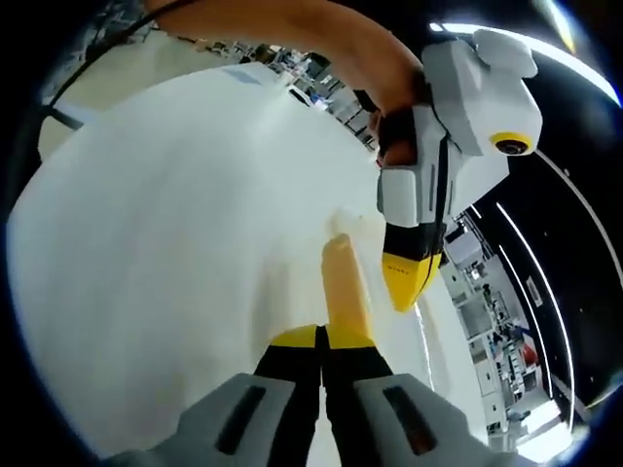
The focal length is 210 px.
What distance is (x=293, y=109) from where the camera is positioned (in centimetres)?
68.1

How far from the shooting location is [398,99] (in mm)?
90

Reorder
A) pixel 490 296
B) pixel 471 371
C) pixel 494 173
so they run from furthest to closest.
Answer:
pixel 490 296 → pixel 494 173 → pixel 471 371

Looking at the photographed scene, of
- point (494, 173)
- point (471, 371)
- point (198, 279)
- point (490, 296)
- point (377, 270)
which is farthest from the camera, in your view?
point (490, 296)

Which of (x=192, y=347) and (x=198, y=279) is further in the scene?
(x=198, y=279)

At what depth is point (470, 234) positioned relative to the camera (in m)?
2.002

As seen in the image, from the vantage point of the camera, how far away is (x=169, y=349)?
0.281ft

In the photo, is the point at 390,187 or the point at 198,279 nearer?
the point at 390,187

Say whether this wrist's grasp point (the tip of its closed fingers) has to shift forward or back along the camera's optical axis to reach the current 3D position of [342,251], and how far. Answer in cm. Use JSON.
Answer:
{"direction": "forward", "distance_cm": 2.2}

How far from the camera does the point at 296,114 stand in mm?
652

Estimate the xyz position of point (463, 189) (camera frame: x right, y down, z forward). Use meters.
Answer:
(2.152, -0.732, 2.554)

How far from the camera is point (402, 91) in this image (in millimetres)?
86

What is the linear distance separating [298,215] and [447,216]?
0.193 meters

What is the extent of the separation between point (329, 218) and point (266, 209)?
13.1 cm

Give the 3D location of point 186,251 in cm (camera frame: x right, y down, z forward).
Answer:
(-10.6, 1.1, 13.4)

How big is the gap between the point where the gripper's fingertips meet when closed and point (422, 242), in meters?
0.072

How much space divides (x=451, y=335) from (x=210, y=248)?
693 millimetres

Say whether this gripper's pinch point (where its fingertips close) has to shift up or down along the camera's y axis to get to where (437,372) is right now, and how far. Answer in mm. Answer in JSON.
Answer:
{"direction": "down", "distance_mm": 227}

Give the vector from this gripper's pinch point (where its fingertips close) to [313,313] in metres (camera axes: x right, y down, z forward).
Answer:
(-0.020, 0.021, 0.067)

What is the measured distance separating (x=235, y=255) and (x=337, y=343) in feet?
0.399

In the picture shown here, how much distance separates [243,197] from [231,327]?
14.4 centimetres

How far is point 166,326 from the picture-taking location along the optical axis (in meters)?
0.093

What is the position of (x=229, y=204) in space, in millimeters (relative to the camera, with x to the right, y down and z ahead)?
(-97, -33, 195)

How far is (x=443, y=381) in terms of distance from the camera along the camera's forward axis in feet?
1.001

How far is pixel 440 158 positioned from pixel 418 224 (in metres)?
0.052

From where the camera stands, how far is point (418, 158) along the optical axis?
0.292 ft

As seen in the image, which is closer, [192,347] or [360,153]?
[192,347]
